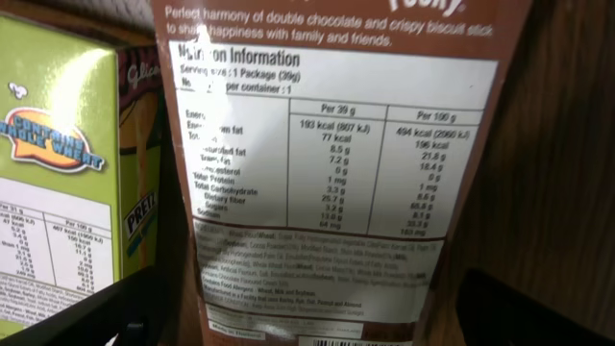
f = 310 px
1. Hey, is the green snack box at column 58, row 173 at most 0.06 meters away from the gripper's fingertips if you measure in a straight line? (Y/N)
N
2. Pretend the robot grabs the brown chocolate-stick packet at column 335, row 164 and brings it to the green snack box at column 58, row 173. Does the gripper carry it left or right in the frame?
Left
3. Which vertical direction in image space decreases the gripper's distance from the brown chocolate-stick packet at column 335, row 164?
Up
